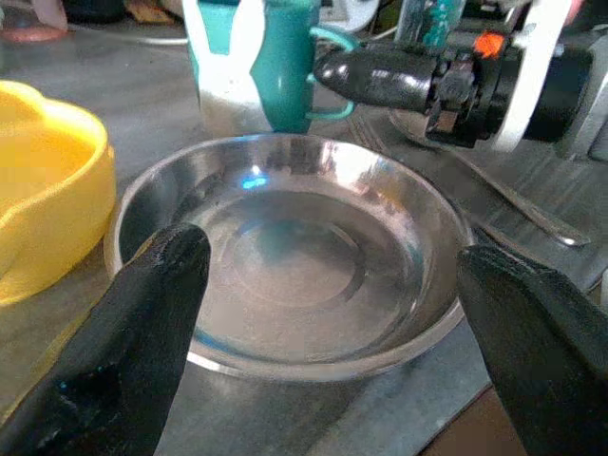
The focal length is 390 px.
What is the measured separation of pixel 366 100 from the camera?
0.209 meters

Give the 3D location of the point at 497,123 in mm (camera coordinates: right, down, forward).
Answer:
(92, -50, 189)

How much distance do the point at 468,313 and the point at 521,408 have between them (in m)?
0.025

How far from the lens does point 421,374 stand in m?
0.157

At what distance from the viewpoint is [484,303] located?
0.088 m

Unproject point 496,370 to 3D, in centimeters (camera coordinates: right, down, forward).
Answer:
(4.0, 3.0, 8.2)

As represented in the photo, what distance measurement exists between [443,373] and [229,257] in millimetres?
109

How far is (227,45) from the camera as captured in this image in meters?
0.213

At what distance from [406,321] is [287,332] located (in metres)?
0.053

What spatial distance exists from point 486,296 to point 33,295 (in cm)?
17.6

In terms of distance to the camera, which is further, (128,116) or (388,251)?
(128,116)

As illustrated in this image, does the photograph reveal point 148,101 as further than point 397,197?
Yes

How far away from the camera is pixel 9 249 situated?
12.6 centimetres

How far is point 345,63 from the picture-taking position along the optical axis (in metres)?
0.206

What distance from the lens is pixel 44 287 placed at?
0.523 ft

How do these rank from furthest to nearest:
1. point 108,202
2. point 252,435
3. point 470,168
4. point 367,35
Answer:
1. point 367,35
2. point 470,168
3. point 108,202
4. point 252,435

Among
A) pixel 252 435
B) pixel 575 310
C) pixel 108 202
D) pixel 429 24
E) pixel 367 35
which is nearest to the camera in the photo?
pixel 575 310

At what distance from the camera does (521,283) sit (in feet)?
0.248

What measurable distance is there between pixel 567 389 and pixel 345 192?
0.582 ft

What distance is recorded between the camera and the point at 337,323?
169 mm

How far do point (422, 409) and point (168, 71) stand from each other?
0.375 m

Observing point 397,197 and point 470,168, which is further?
point 470,168

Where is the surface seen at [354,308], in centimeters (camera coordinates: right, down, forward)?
(2.1, 3.7, 17.7)
